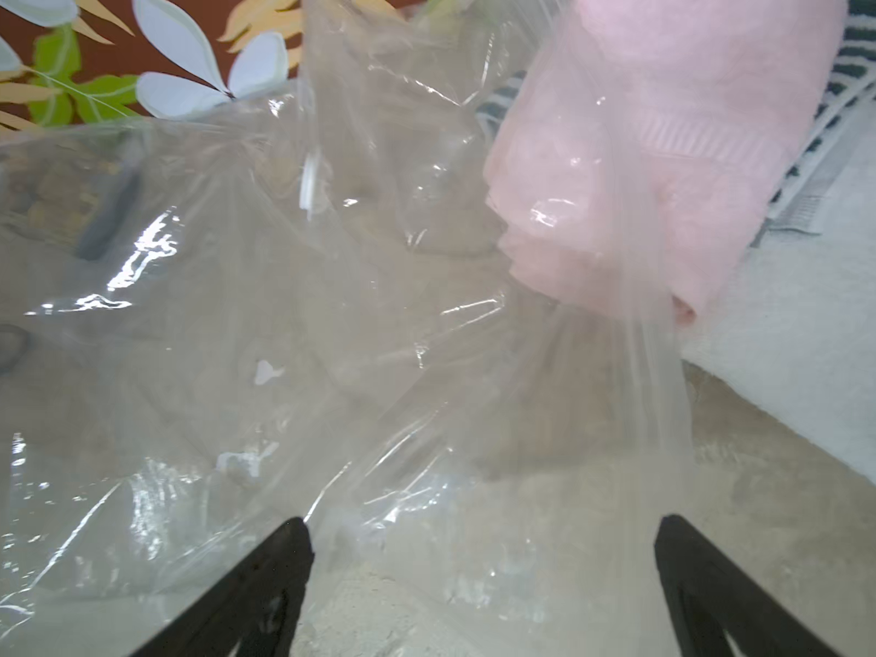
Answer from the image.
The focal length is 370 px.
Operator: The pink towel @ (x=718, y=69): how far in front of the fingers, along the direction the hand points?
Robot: ~6.9 in
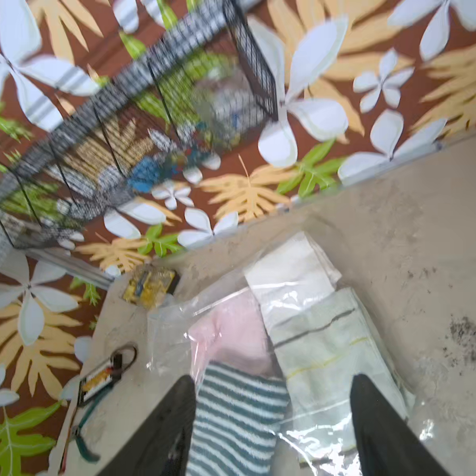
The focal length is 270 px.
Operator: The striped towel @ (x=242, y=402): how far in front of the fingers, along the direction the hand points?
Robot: ~7.9 in
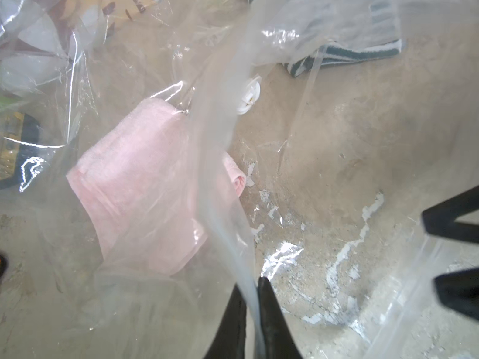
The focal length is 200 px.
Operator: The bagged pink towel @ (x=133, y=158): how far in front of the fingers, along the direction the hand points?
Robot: ~7.1 in
